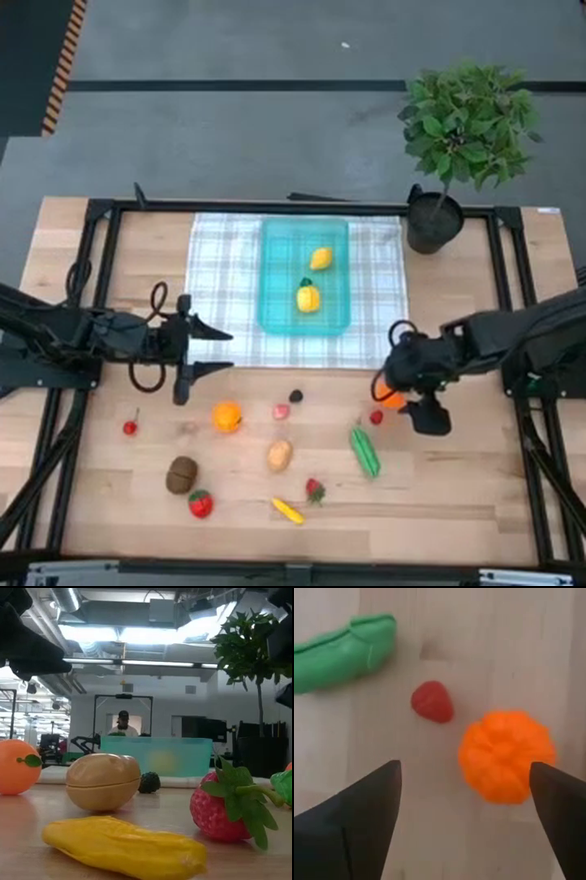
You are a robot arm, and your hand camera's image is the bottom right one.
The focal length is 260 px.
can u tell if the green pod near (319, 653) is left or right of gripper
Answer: Left for the green pod near (319, 653).
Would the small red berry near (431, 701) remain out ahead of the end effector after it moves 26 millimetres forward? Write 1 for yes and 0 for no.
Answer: 1
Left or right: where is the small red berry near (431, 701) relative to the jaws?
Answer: Left, no doubt.
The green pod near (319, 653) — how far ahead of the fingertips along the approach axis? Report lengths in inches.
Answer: Close to 2.8 inches.
